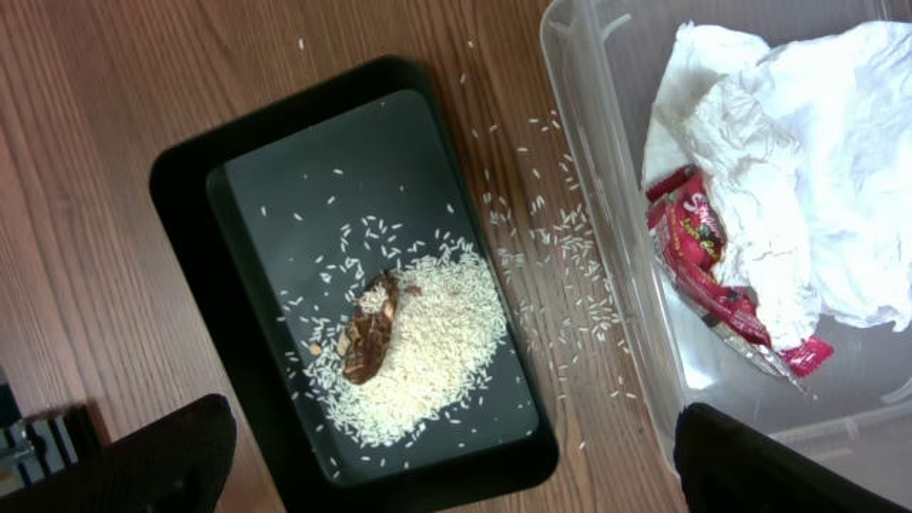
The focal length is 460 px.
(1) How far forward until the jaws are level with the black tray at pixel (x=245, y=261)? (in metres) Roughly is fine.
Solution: about 0.22 m
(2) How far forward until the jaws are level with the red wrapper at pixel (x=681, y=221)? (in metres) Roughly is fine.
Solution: about 0.18 m
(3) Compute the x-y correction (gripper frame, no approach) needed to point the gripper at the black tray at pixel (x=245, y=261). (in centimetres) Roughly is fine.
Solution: left: 15 cm, then down: 7 cm
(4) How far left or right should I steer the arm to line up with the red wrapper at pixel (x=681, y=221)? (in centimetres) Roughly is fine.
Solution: right: 13 cm
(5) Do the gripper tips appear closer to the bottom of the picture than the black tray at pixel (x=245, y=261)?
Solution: yes
